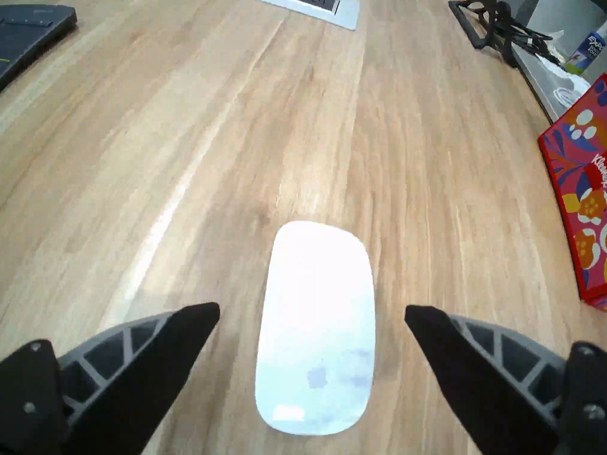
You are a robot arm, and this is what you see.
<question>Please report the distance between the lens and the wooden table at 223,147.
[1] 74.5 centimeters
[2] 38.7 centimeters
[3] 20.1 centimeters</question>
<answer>3</answer>
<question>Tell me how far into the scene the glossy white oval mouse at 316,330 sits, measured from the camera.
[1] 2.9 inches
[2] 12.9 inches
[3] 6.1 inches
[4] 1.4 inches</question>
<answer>3</answer>
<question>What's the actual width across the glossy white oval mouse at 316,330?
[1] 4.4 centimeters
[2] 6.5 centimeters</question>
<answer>2</answer>
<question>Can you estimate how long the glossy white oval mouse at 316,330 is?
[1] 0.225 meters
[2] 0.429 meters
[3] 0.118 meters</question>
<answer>3</answer>
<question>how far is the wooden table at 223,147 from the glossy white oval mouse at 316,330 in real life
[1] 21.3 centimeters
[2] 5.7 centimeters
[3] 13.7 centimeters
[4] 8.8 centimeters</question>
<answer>3</answer>
